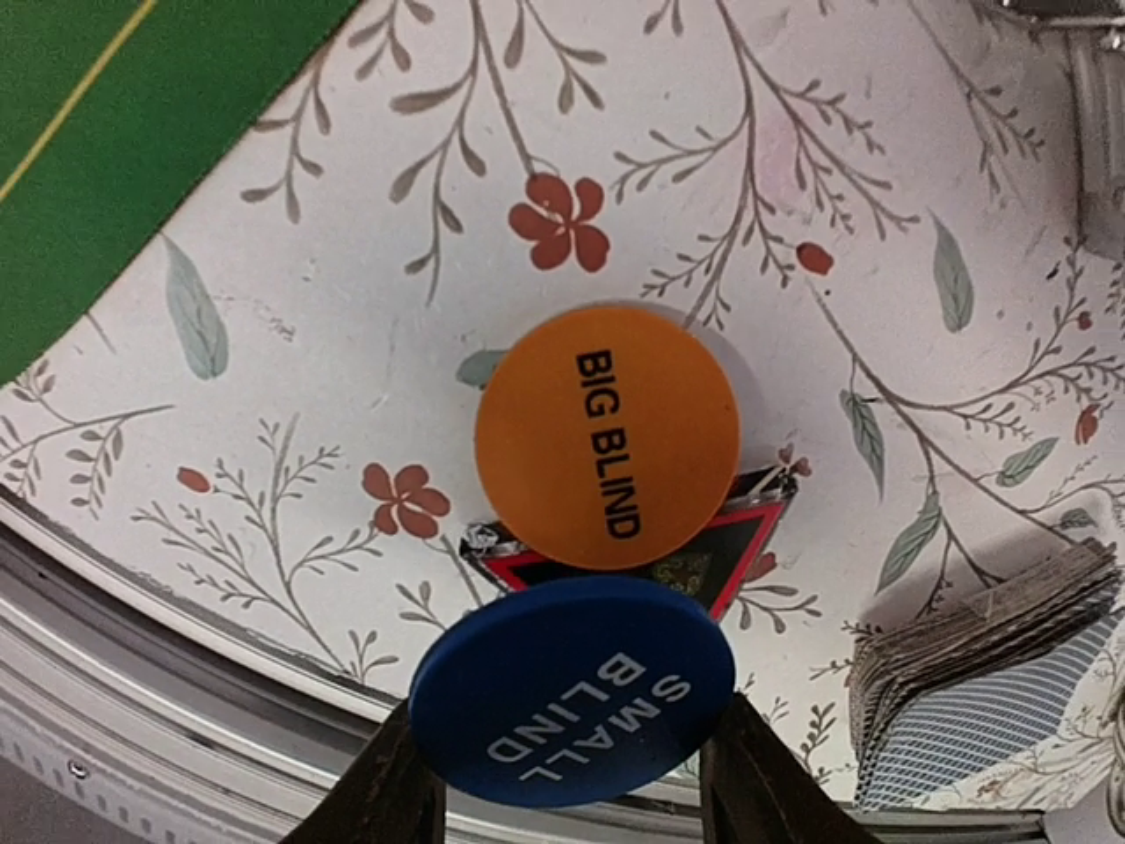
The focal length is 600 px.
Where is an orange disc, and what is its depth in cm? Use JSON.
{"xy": [607, 421], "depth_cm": 10.5}
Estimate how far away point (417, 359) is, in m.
0.11
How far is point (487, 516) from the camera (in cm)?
12.0
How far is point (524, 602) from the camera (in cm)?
7.3
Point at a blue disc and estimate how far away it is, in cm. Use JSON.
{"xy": [565, 695], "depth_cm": 7.7}
